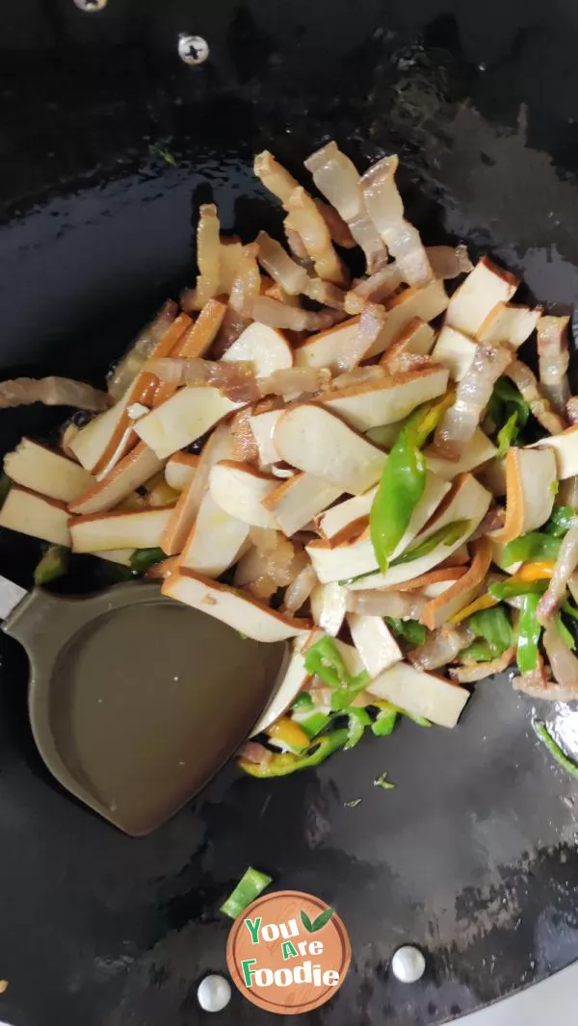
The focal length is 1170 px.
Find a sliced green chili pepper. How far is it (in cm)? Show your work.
Position in the image: (403, 480)
Edge pixels: (378, 564), (450, 392)
Size in the image = sqrt((450 - 378)**2 + (564 - 392)**2) = 186 px
Physical size ~ 6.5 cm
Distance from the camera = focal length * physical size / size in the image = 1170 * 6.5 / 186 = 40.9 cm
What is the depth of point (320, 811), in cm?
48.9
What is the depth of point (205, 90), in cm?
38.0
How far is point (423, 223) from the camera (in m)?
0.41
